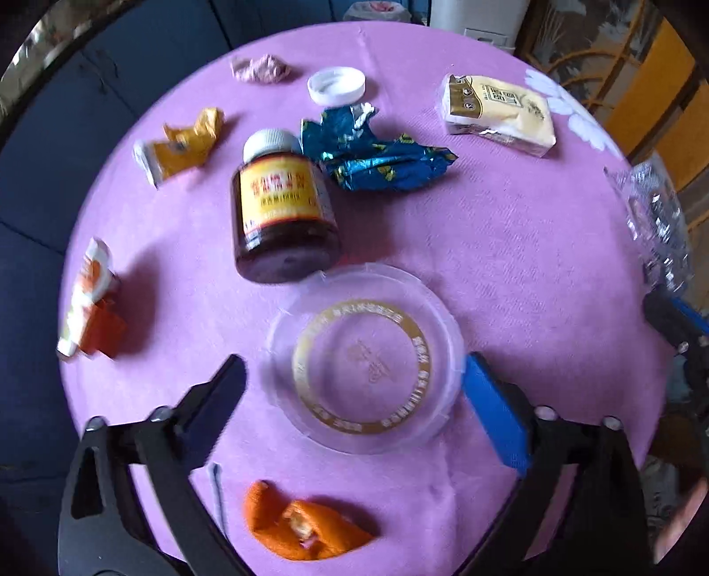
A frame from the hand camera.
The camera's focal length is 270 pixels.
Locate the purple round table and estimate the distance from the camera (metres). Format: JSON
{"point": [509, 247], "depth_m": 0.121}
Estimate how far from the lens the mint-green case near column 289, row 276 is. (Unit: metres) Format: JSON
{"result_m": null}
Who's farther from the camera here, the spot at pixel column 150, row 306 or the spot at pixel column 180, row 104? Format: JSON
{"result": "spot at pixel column 180, row 104"}
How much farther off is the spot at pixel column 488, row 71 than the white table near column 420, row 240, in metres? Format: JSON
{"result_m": null}
